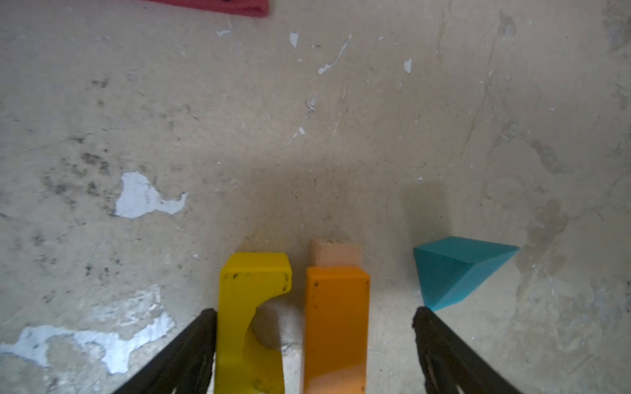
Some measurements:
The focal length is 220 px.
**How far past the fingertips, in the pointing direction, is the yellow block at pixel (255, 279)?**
0.5 cm.

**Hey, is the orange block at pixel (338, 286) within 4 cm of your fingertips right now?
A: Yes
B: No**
A: Yes

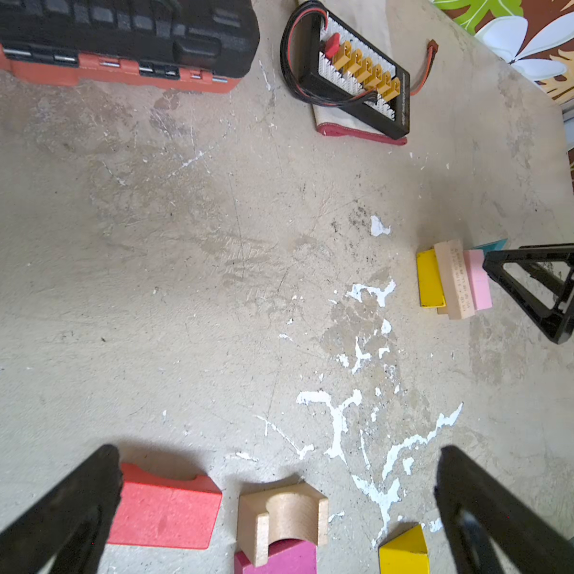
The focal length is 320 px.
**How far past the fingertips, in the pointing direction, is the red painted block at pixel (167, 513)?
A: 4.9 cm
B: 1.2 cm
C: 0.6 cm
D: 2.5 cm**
A: 4.9 cm

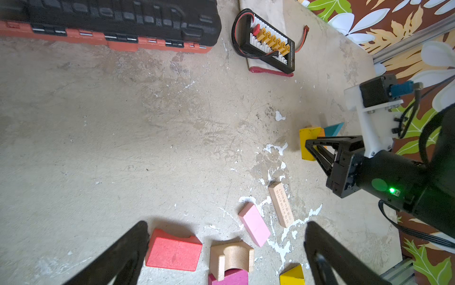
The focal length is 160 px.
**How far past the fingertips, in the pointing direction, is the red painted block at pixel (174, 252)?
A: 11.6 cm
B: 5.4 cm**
B: 5.4 cm

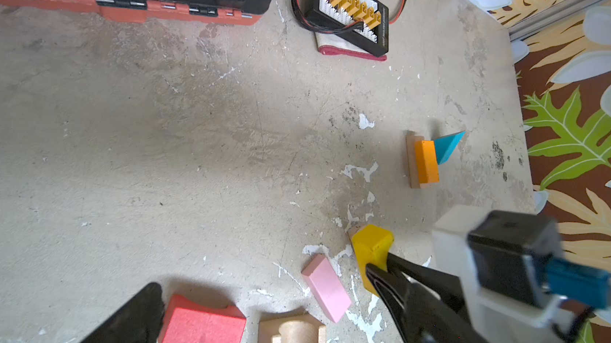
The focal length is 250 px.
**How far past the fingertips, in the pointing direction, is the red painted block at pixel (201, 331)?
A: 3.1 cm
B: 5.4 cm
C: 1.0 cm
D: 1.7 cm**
B: 5.4 cm

